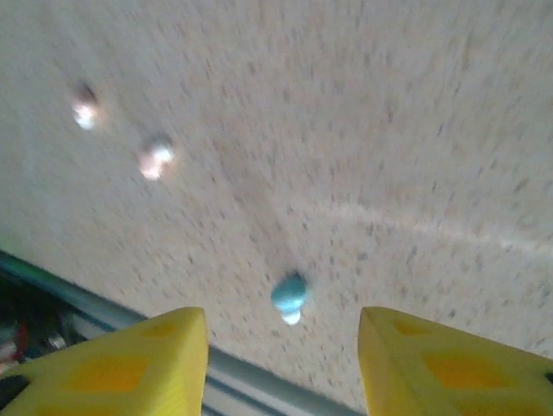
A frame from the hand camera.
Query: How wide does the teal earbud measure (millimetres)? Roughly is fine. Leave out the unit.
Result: 19
